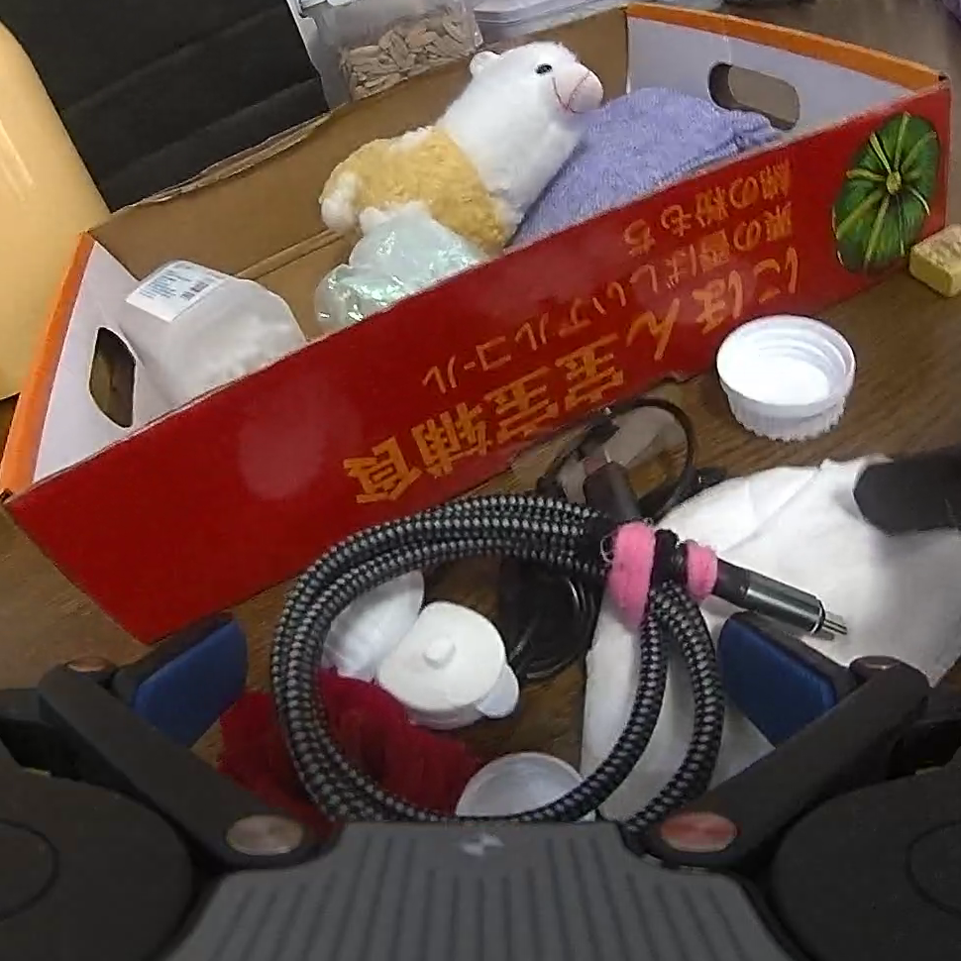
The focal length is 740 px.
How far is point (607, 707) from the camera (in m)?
0.141
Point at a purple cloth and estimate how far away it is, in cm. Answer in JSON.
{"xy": [649, 143], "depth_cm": 28.8}
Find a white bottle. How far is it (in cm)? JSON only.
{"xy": [203, 341], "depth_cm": 21.9}
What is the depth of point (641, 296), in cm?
19.8
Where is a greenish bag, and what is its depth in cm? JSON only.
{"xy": [391, 262], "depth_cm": 22.8}
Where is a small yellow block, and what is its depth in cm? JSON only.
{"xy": [953, 257], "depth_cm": 22.1}
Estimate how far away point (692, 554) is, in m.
0.146
